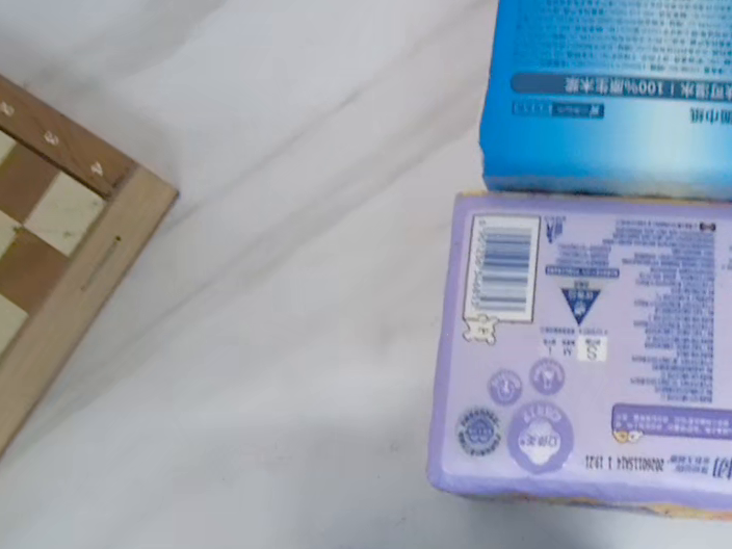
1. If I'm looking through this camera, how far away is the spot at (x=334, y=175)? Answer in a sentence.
The spot at (x=334, y=175) sits about 33.9 cm away.
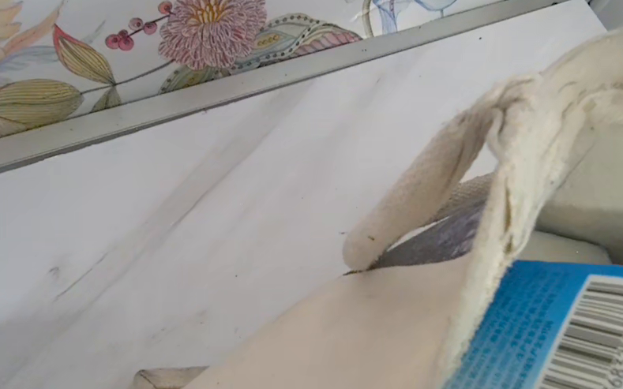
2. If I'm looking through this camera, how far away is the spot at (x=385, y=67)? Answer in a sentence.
The spot at (x=385, y=67) sits about 49.3 cm away.
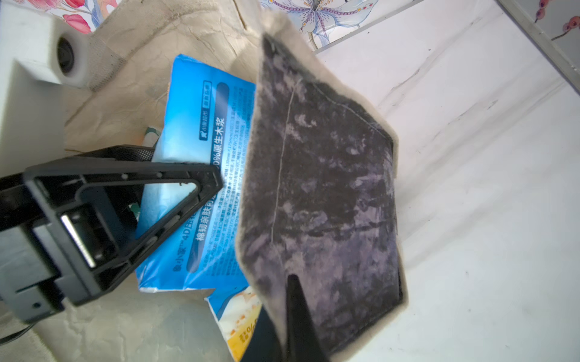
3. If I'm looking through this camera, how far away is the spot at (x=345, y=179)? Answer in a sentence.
The spot at (x=345, y=179) sits about 13.4 cm away.
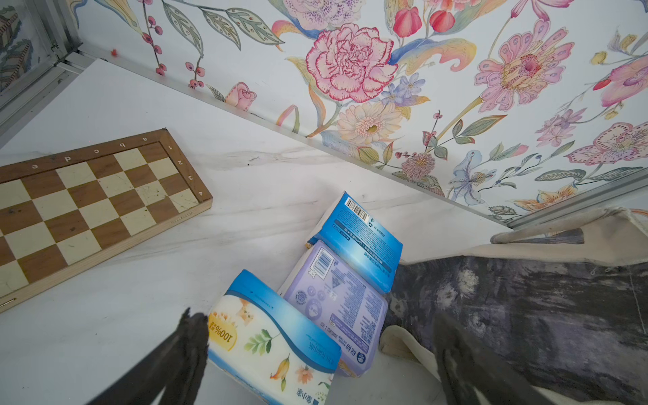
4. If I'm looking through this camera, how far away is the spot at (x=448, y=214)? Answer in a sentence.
The spot at (x=448, y=214) sits about 60.7 cm away.
